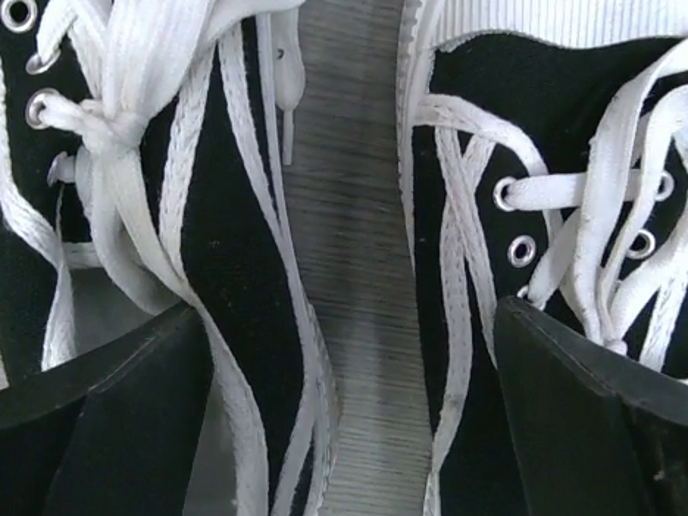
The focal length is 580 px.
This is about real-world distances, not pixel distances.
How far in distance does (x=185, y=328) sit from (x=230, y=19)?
0.065 metres

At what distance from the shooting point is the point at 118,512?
0.092 metres

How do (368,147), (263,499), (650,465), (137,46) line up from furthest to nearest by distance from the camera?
(368,147)
(263,499)
(137,46)
(650,465)

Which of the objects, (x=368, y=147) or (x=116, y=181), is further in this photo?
(x=368, y=147)

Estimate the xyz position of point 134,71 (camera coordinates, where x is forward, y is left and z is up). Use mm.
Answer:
(114, 41, 37)

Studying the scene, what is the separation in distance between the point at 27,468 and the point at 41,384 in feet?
0.081

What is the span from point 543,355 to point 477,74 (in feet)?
0.241

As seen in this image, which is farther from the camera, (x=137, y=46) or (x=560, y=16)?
(x=560, y=16)

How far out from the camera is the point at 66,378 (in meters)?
0.092

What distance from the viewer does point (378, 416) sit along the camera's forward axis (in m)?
0.200

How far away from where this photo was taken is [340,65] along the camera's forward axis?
0.179m

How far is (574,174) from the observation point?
0.144 meters

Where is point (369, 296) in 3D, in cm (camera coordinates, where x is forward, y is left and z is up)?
(19.2, -0.9, -1.3)

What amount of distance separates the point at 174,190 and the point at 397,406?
11.4 centimetres

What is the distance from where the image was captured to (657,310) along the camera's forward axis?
5.74 inches

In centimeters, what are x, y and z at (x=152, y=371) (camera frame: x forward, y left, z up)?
(10.5, 3.4, -2.0)

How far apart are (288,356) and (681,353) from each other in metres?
0.102

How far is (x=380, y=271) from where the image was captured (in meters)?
0.191

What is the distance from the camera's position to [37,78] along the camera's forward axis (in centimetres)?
12.5

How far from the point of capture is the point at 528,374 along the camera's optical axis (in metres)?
0.118

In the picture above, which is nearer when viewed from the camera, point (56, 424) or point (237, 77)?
point (56, 424)

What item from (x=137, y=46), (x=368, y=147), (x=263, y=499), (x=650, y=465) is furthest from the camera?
(x=368, y=147)

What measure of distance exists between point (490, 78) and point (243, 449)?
0.109 m
